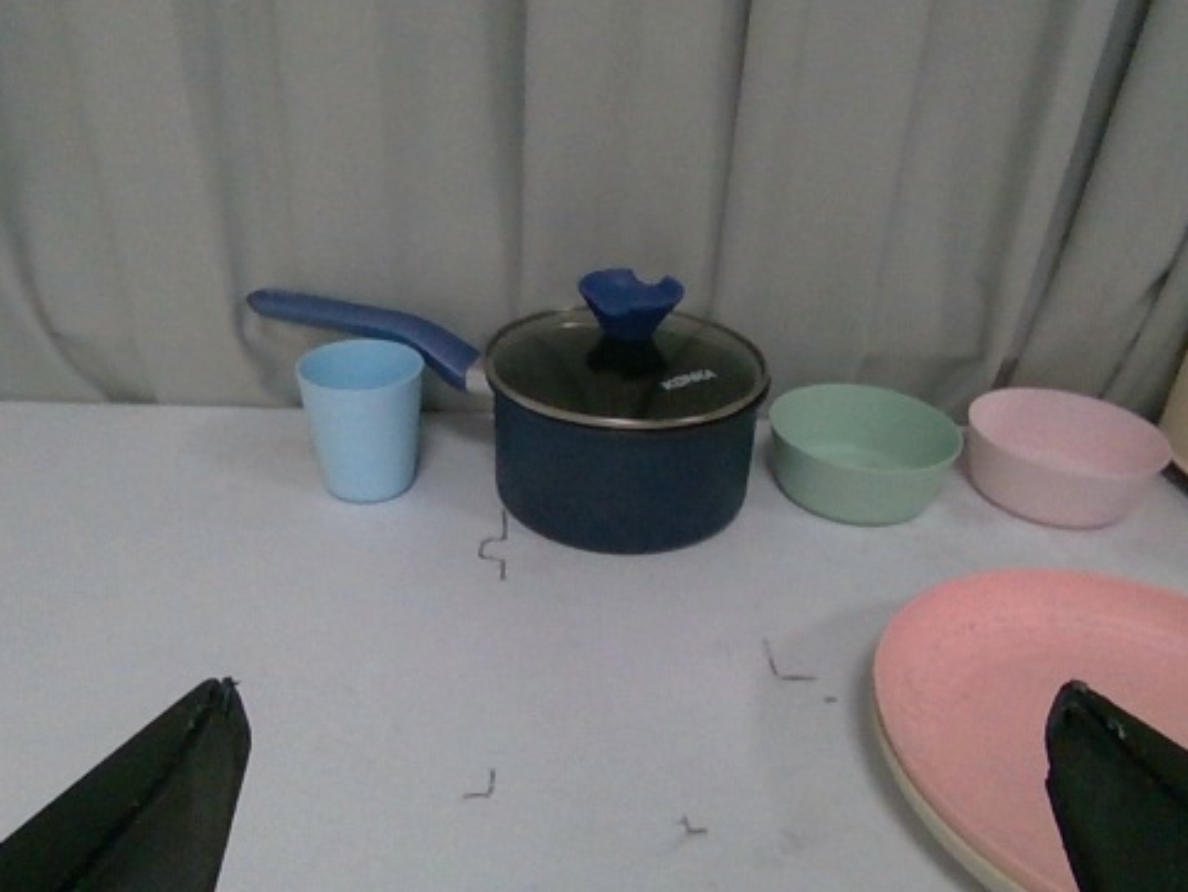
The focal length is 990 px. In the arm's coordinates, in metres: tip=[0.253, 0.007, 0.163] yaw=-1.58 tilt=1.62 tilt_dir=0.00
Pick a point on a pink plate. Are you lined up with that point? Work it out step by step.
Pink plate: pixel (977, 654)
Spot straight below the gripper: below the image
Gap right in the image ≈ 0.213 m
Gap up in the image ≈ 0.305 m
Image right, in the arm's axes = (cos(yaw), sin(yaw)) = (cos(-1.58), sin(-1.58)) = (-0.009, -1.000)
Image up, in the arm's axes = (-sin(yaw), cos(yaw)) = (1.000, -0.009)
Move = gap right * image right + gap up * image up = 0.213 * (-0.009, -1.000) + 0.305 * (1.000, -0.009) = (0.303, -0.216) m
Target = tip + move = (0.253, 0.007) + (0.303, -0.216) = (0.556, -0.209) m
Length of the move = sqrt(0.303^2 + (-0.216)^2) = 0.372 m
Lined up (within 0.02 m)? 0.372 >= 0.02, so no
